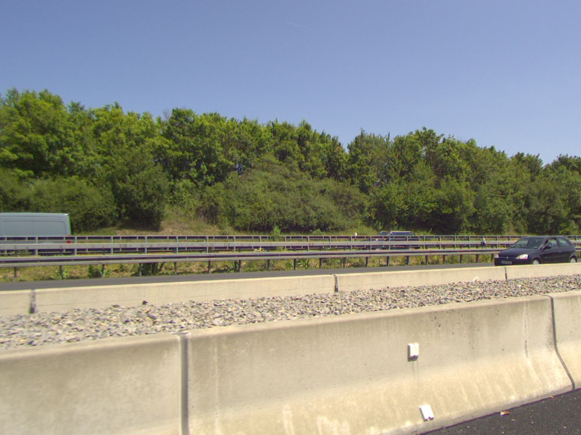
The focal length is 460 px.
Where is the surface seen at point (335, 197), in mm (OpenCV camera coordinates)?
(4841, -2027, 48986)

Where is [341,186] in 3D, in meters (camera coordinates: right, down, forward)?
(5.53, -3.24, 49.05)

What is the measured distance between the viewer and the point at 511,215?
61.6m

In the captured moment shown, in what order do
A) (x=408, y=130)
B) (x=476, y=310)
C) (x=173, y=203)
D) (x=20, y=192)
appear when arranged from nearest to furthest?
(x=476, y=310) < (x=20, y=192) < (x=173, y=203) < (x=408, y=130)

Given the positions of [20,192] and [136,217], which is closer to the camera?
[20,192]

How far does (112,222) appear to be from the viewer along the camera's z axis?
3736 cm

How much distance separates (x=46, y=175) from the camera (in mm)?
36396

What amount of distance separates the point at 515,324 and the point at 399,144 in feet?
177

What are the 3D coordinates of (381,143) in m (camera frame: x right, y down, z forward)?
(11.71, -9.16, 58.05)

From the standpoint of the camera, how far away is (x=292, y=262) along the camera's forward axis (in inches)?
818

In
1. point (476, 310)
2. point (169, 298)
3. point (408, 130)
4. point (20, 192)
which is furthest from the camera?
point (408, 130)

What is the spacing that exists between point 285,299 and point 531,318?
250 cm

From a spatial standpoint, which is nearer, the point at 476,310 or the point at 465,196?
the point at 476,310

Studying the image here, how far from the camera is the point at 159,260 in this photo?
65.2 feet

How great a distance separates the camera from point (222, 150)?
46.8m

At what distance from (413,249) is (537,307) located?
64.9ft

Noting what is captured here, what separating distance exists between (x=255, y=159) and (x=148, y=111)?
11095mm

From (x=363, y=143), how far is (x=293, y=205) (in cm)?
1569

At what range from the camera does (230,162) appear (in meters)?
44.2

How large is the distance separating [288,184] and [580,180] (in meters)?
46.2

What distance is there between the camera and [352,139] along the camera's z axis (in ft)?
187

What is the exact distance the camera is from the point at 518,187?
2469 inches

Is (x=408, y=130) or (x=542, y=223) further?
(x=542, y=223)
